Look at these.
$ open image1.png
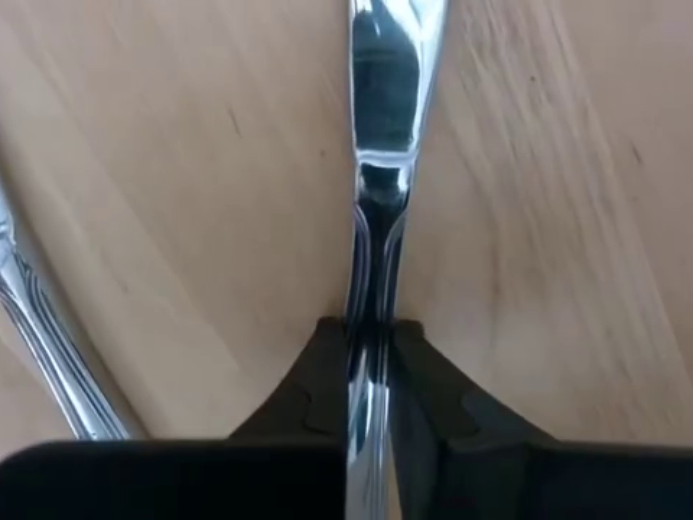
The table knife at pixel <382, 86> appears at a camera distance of seven centimetres.
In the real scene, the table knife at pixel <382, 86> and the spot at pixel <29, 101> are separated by five centimetres, point to point.
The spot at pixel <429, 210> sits eight centimetres from the camera.
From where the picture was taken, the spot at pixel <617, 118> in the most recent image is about seven centimetres away.
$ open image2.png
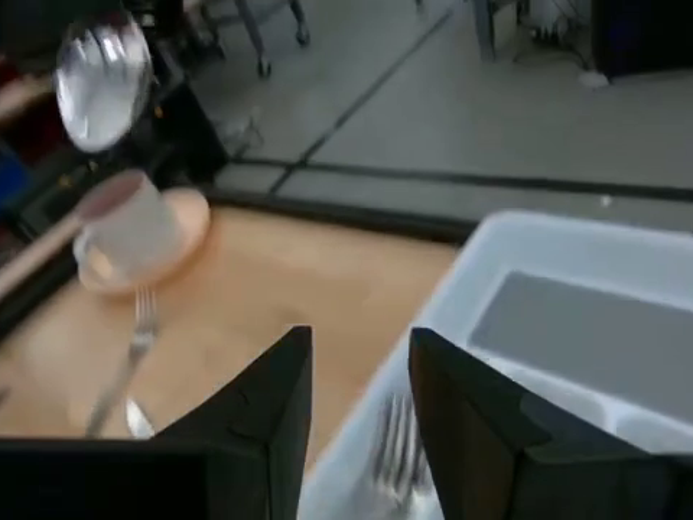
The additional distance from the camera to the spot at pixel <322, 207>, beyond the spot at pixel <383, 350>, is sixteen centimetres.
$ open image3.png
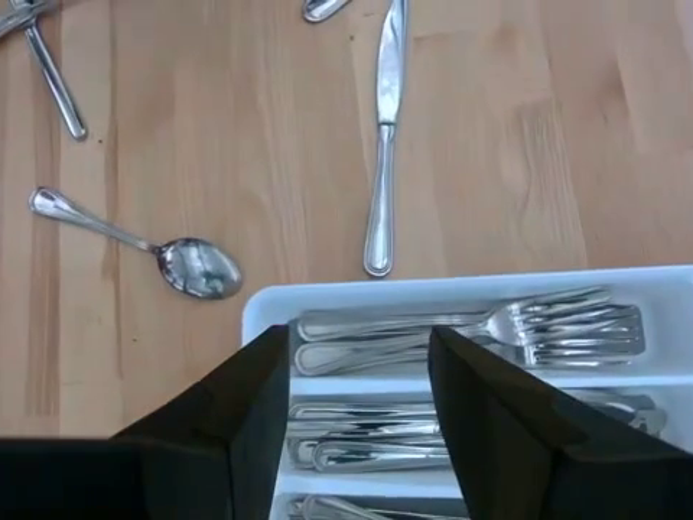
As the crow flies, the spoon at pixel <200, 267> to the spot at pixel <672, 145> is thirty-four centimetres.
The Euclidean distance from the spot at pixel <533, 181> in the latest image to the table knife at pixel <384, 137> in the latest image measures eleven centimetres.
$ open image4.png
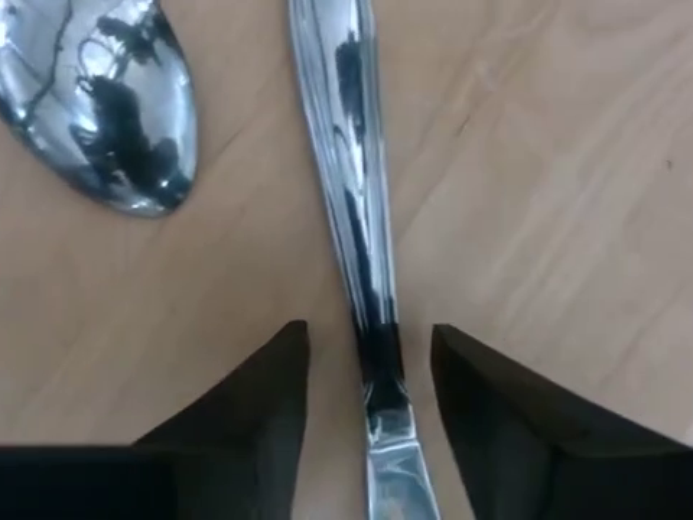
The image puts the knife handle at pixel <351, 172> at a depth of nine centimetres.
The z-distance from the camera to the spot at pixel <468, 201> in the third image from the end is one hundred seventy-eight centimetres.
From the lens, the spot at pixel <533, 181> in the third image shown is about thirty-three centimetres away.
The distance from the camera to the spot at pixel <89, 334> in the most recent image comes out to eight centimetres.
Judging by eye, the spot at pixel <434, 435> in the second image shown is nine centimetres from the camera.
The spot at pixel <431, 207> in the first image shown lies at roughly seven centimetres from the camera.
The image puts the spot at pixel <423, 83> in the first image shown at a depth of seven centimetres.
